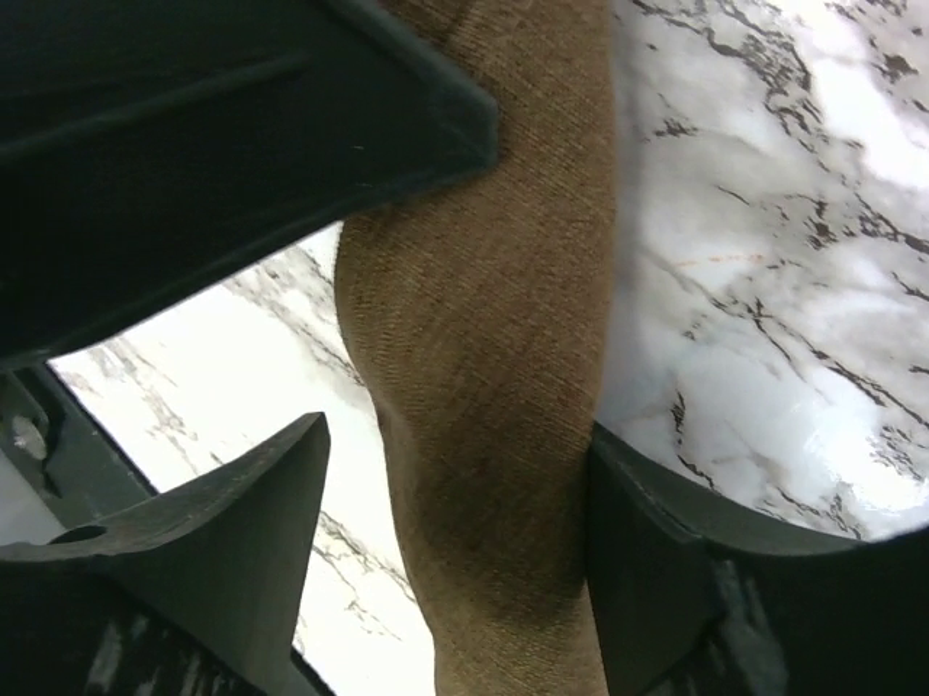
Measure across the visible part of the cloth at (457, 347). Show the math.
Actual size ≈ 5.5 cm
Endpoints: (347, 347), (603, 347)
Size in the image = 603 - 347 = 256 px
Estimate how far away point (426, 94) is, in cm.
8.2
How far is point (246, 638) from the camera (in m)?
0.095
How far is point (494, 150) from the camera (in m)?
0.096
